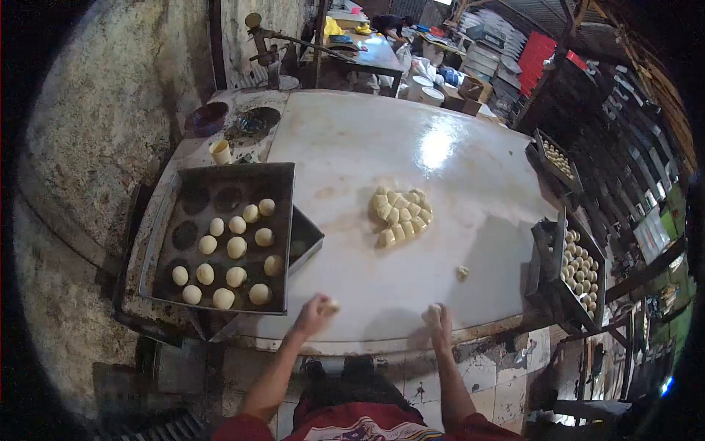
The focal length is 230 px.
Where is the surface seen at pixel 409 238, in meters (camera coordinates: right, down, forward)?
(0.154, 0.040, 0.673)

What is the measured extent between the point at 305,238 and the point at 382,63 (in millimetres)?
2064

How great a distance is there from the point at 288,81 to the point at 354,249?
124.2 cm

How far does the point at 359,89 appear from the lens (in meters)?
2.174

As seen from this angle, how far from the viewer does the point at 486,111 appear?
3.359 metres

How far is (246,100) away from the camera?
3.107 ft

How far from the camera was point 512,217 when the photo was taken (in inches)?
32.17

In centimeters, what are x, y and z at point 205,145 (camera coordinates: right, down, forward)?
(-66.9, -35.3, 77.8)

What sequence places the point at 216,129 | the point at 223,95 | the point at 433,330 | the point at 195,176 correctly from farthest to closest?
the point at 223,95, the point at 216,129, the point at 195,176, the point at 433,330

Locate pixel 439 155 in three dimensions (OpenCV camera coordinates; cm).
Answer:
(36.9, -31.8, 94.1)

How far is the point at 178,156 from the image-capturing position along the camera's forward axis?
723 millimetres

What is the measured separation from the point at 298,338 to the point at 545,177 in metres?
1.406

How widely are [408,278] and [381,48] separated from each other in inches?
110.24

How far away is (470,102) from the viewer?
2.431 meters

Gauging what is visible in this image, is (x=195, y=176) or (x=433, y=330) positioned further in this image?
(x=195, y=176)

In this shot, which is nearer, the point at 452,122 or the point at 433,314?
the point at 433,314

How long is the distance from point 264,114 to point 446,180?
857mm

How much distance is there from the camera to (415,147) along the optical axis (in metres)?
0.928

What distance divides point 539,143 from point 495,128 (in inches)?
12.86

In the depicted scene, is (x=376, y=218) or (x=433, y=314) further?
(x=376, y=218)

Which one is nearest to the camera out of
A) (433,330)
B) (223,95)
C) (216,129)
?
(433,330)

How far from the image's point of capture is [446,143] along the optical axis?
3.253 feet

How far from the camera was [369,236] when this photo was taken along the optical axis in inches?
26.18
